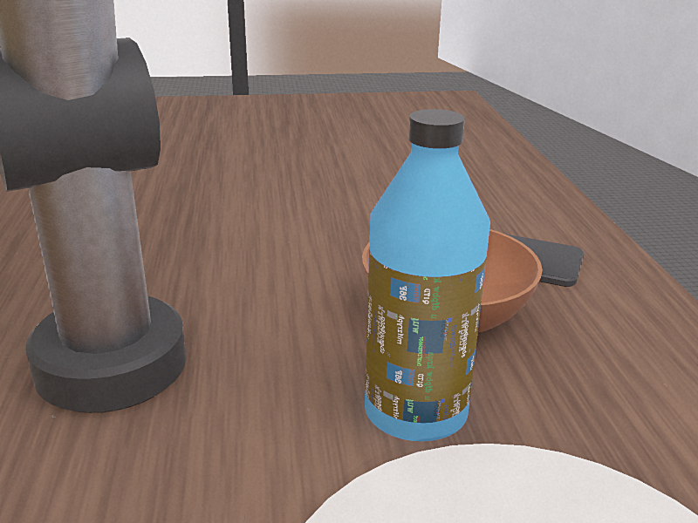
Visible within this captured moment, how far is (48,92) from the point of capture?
0.393 m

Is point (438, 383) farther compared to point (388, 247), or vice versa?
point (438, 383)

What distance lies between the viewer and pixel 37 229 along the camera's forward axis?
0.452 meters

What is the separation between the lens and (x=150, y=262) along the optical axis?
66.6cm

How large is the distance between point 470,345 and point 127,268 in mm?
223

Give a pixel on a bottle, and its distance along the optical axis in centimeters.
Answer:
(425, 287), 40.8 centimeters

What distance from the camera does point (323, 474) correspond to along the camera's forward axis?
1.424 ft

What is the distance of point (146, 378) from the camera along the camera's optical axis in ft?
1.576

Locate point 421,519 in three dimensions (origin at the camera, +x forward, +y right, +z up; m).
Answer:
(0.394, 0.039, -0.140)

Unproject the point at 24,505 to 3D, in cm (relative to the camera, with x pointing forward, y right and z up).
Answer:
(41.0, -18.3, -13.7)

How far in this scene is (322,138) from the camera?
0.989 m

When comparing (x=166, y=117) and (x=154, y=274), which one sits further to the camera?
(x=166, y=117)

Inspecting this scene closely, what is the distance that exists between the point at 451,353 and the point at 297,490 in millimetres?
121

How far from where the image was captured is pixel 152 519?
0.402 metres

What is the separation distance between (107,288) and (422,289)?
0.202 m

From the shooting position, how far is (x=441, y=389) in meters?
0.443

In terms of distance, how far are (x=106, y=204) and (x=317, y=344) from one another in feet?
0.637
